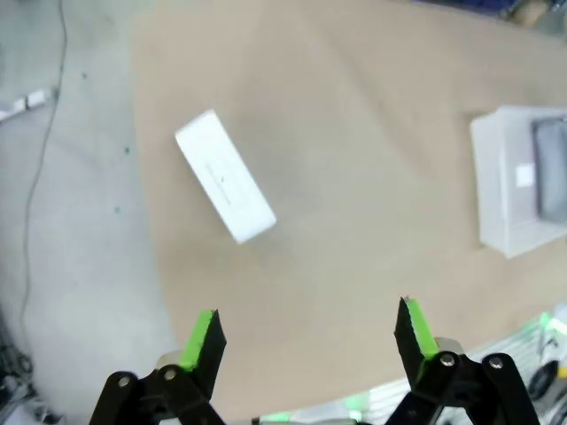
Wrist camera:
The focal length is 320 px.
1. Which lies at a shorter distance from the camera: pixel (288, 350) or pixel (79, 357)?
(a) pixel (79, 357)
(b) pixel (288, 350)
b
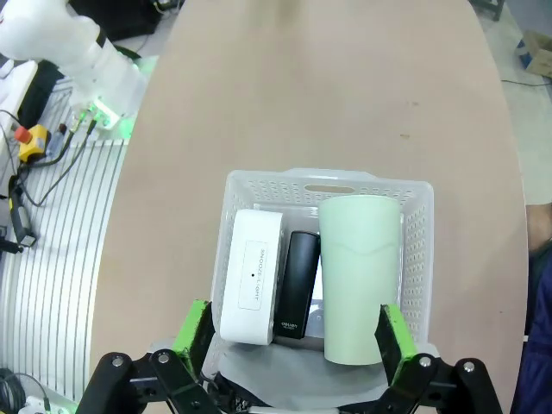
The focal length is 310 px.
2. Which lies at a shorter distance from the camera: pixel (168, 351) or pixel (34, 255)?
(a) pixel (34, 255)
(b) pixel (168, 351)
b
